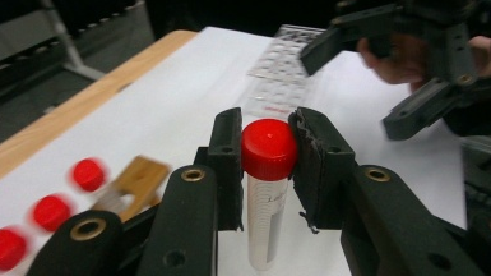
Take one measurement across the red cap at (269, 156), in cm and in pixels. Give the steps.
True size ≈ 2.1 cm
Endpoints: (269, 119), (269, 180)
Size in pixels = 180 - 119 = 61 px
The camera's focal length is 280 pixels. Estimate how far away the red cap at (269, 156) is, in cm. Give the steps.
Distance = focal length * true size / size in pixels = 280 * 2.1 / 61 = 9.6 cm
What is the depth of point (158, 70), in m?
0.52
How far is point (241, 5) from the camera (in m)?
1.19
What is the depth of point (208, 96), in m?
0.45
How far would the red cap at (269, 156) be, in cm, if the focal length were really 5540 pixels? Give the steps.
Distance = focal length * true size / size in pixels = 5540 * 2.1 / 61 = 190.7 cm
